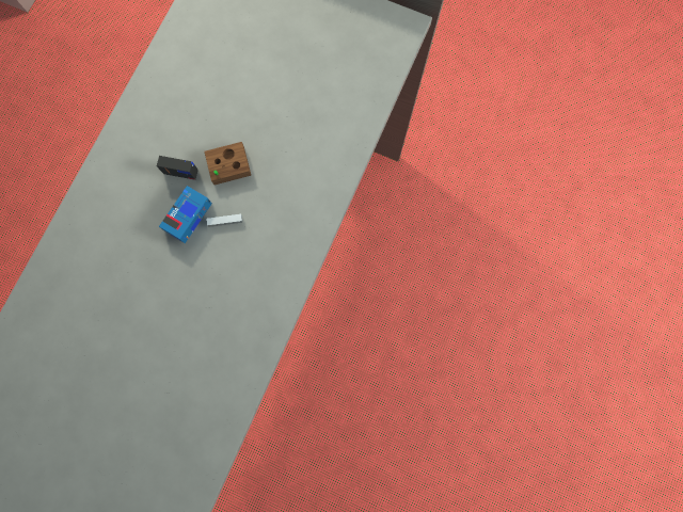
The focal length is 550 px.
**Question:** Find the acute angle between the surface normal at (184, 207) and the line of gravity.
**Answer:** 0°

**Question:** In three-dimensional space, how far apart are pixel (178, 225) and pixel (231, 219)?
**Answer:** 4 inches

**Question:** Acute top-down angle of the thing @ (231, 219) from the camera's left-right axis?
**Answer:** 8°

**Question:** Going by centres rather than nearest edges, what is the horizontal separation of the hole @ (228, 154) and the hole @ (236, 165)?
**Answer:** 1 inch

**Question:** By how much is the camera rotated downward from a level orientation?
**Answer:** 78°

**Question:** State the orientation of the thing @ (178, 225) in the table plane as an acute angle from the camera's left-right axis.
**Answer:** 59°

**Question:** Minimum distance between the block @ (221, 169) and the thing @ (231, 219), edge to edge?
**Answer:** 3 inches

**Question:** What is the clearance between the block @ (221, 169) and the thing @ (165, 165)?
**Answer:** 1 inch

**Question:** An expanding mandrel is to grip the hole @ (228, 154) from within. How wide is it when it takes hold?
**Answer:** 1 inch

